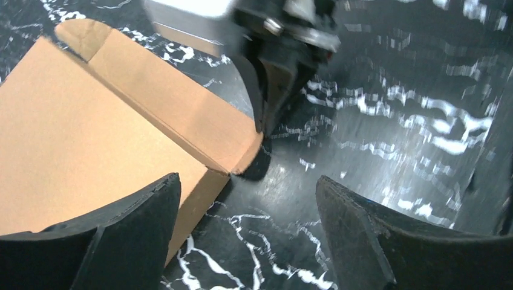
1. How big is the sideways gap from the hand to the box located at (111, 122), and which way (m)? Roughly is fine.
0.13 left
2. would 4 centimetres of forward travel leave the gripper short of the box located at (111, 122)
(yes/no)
Yes
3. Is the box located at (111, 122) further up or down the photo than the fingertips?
Up
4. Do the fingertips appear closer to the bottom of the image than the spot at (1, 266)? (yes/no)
No
